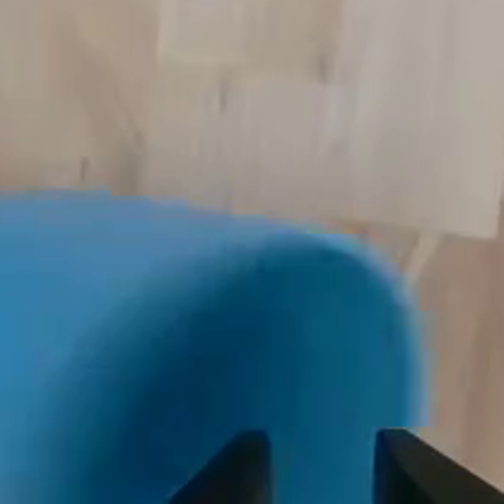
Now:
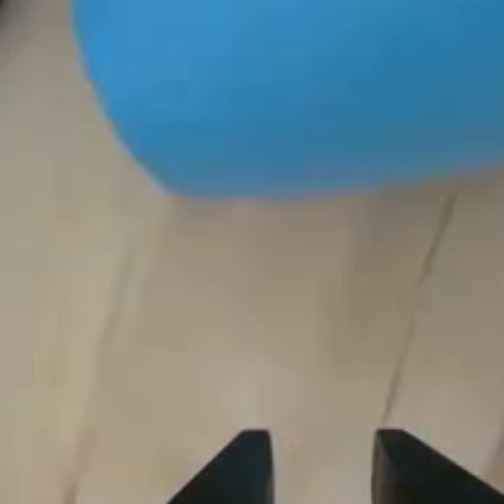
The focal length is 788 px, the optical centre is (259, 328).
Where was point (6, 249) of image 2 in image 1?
out of view
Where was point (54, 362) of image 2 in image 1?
out of view
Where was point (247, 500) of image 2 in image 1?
on the gripper
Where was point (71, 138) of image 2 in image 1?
out of view
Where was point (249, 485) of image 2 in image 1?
on the gripper
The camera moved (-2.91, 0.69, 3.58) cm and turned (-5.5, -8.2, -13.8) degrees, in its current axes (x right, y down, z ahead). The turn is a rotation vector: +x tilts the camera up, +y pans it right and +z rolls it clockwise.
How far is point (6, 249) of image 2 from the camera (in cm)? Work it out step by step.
Match in image 1: out of view, so can't triangulate
Depth: about 20.0 cm
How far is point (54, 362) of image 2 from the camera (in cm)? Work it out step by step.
Match in image 1: out of view, so can't triangulate
Depth: about 20.2 cm
